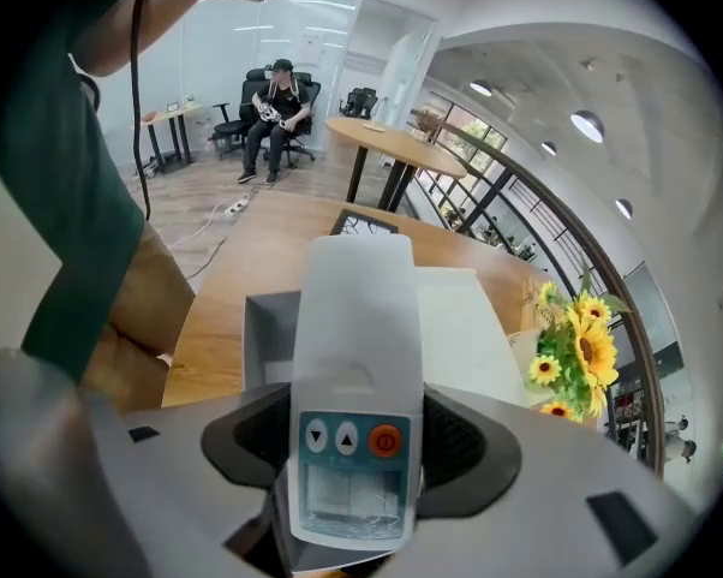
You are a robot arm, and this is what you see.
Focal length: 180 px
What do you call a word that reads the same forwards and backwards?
A palindrome
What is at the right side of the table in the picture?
It is a bunch of yellow sunflowers with green leaves, which may be artificial.
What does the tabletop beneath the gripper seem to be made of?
Wood, or a wood-look material
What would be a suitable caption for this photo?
A gripper holds a white handheld device above a wooden table in a bright office.
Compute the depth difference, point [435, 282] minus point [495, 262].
Something like -8.7 inches.
